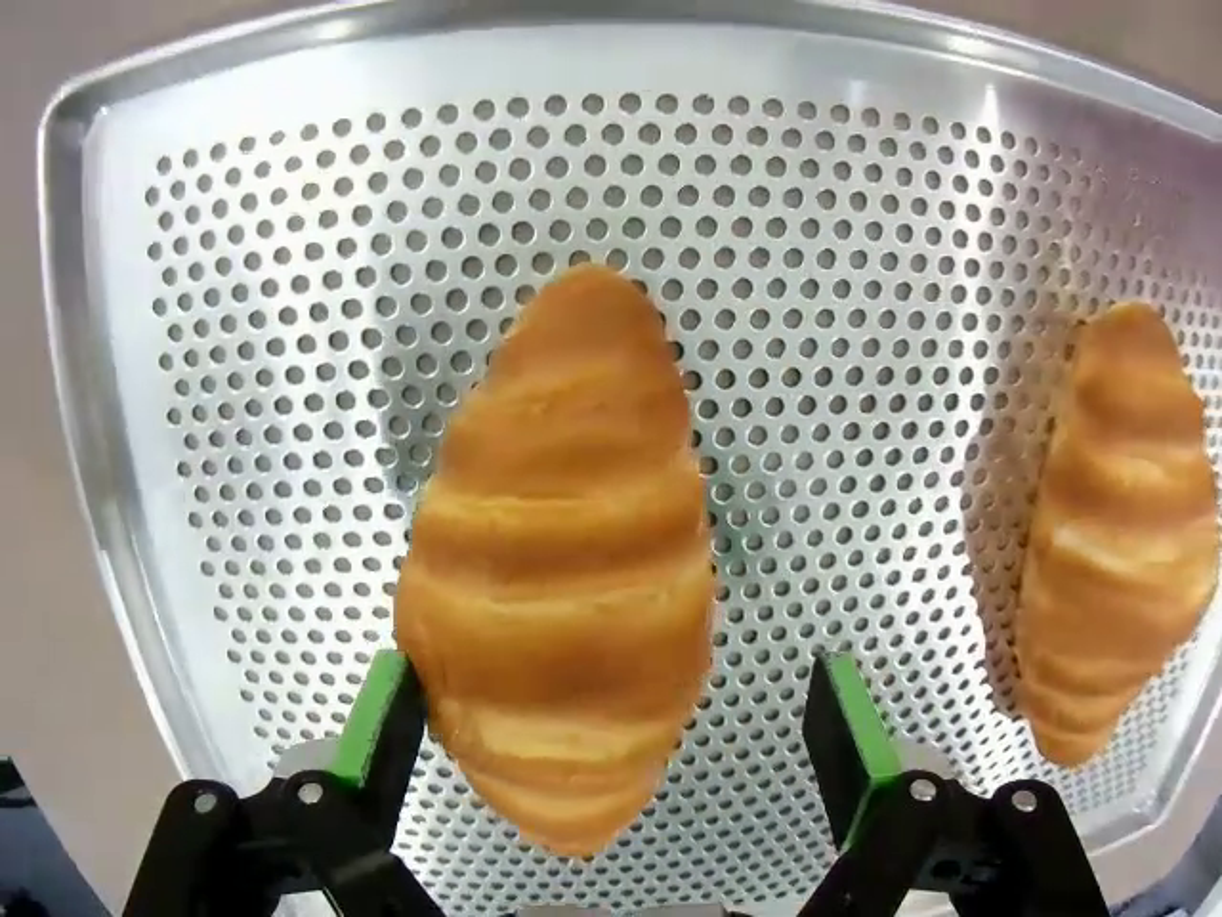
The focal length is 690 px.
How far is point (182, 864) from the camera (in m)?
0.067
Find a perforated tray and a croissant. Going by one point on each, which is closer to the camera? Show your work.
Perforated tray: pixel (871, 209), depth ≈ 14.7 cm
Croissant: pixel (554, 602), depth ≈ 12.3 cm
Compare the depths: 12.3 < 14.7
Answer: croissant
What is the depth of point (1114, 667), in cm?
14.9
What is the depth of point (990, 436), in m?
0.168
